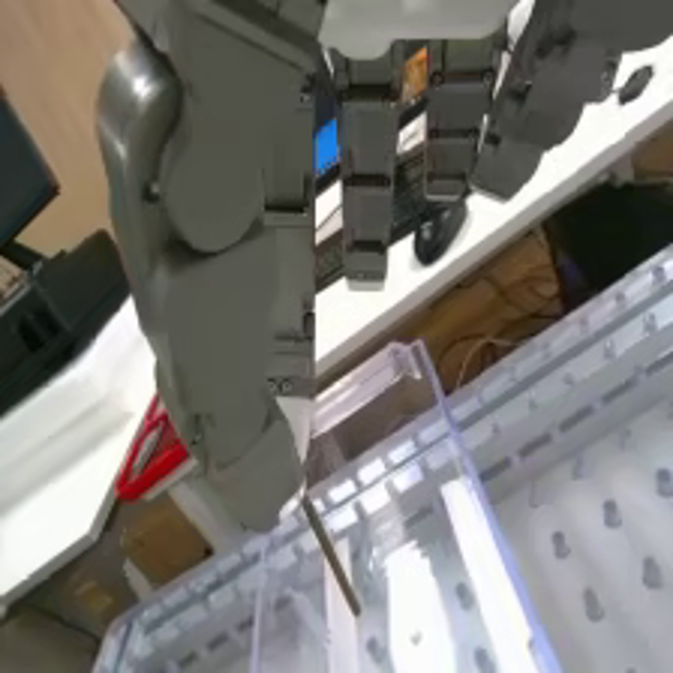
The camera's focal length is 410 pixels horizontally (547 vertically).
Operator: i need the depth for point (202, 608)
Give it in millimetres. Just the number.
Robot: 292
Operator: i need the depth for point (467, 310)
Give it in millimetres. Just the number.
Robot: 1780
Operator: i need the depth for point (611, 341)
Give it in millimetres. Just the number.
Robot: 248
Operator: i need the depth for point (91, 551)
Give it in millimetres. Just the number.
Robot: 654
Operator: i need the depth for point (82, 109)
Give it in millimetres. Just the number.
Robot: 2251
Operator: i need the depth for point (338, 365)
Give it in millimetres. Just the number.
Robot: 598
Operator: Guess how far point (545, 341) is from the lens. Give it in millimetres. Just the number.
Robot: 276
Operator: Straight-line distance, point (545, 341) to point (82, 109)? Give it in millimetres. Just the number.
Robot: 2688
